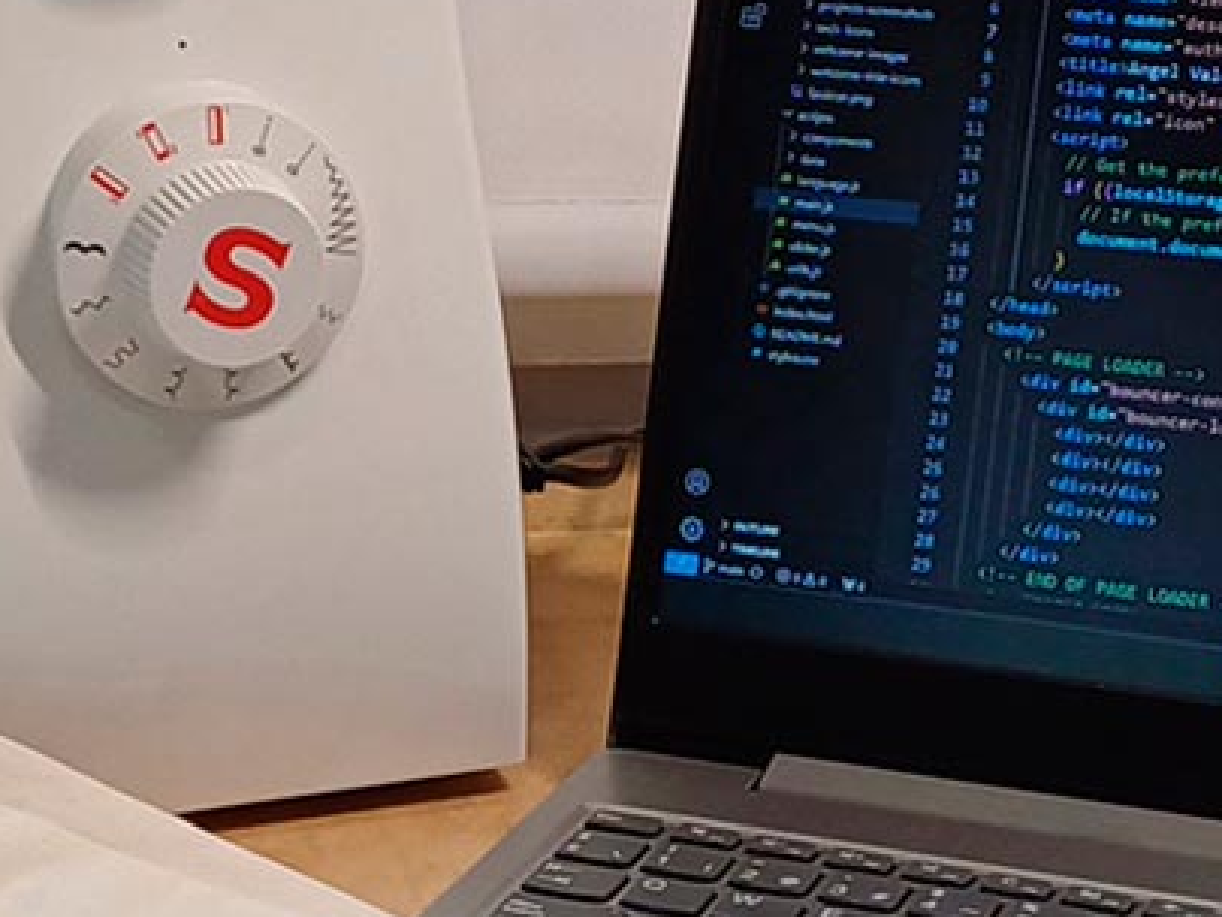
In this image, the depth of the stitch selector dial at (x=206, y=251) is roughly 109.6 centimeters.
The real-world width of the stitch selector dial at (x=206, y=251) is close to 6.5 centimeters.
